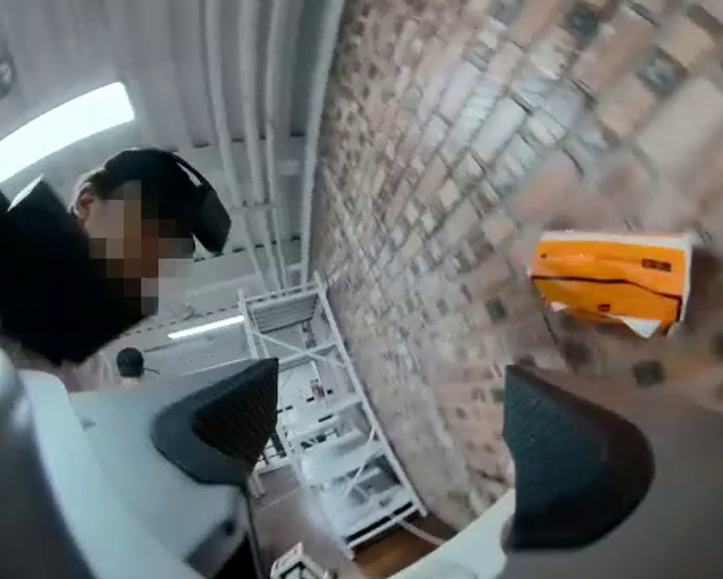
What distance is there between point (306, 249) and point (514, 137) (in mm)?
1919

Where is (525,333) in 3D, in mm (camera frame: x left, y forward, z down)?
(-279, 358, 86)

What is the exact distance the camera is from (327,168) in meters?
1.049

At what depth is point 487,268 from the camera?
0.396 metres

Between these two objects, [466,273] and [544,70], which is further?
[466,273]

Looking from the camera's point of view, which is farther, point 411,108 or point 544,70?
point 411,108

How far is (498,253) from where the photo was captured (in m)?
0.362

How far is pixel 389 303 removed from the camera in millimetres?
846

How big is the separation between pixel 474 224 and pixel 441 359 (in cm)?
39.5

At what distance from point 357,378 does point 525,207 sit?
1461 millimetres

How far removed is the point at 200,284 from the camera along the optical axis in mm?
2462

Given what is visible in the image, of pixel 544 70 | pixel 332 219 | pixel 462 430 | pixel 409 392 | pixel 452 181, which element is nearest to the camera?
pixel 544 70

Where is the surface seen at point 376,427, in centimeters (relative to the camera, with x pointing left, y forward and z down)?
(-7.6, 143.8, 87.2)

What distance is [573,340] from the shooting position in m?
0.275

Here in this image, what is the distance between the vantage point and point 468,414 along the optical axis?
589 mm

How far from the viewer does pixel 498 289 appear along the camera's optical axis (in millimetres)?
387

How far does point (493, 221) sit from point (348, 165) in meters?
0.651
